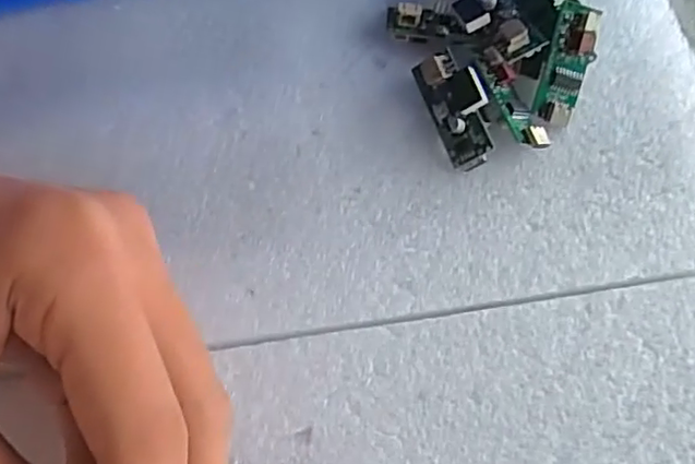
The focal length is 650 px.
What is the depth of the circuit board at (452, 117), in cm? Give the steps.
Opposite edges: (436, 53), (483, 163)
True span ~ 3.7 cm
Span in pixels = sqrt((483 - 436)**2 + (163 - 53)**2) = 120 px
Distance from the camera = focal length * true span / span in pixels = 650 * 3.7 / 120 = 20.0 cm
